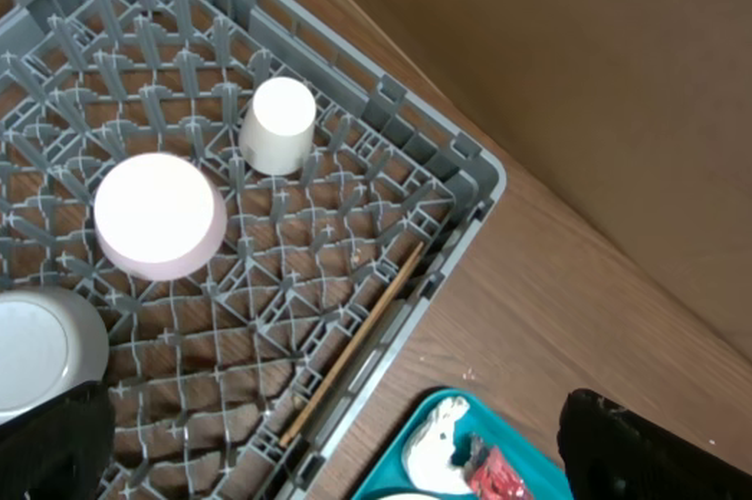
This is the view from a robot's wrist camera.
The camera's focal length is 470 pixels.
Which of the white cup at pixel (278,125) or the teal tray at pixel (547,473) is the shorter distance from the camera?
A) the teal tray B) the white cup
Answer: B
